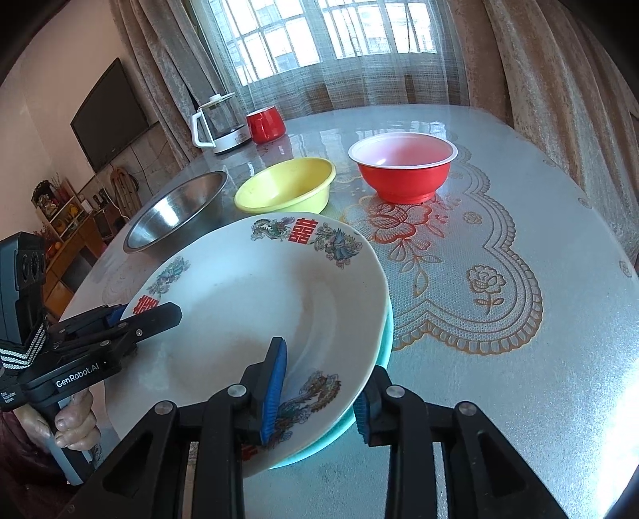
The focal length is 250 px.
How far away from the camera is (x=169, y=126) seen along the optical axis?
95.5cm

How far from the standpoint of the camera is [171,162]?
127.4cm

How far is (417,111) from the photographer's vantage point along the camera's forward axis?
1.613ft

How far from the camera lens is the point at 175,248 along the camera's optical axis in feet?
0.846

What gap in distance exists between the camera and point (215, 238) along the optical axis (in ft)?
0.656

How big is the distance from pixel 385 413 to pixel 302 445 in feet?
0.098

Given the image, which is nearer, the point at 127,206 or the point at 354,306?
the point at 354,306

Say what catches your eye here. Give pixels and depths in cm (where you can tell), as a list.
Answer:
- white plate (248, 304): 17.3 cm
- table (519, 359)
- teal plate (320, 443)
- wall television (112, 116)

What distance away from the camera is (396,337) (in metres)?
0.149

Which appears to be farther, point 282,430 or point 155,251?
point 155,251

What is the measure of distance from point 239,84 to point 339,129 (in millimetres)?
737

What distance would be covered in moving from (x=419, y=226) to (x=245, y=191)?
7.77 inches

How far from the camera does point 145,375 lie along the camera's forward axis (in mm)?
134

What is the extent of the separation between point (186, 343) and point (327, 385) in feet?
0.397

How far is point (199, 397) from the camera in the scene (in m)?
0.131

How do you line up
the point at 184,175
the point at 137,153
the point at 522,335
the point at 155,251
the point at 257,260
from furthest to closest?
the point at 137,153 > the point at 184,175 > the point at 155,251 > the point at 257,260 > the point at 522,335

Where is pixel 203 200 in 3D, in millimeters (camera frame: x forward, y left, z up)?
(334, 169, 120)

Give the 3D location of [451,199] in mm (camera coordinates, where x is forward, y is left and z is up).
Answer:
(224, -148, 85)
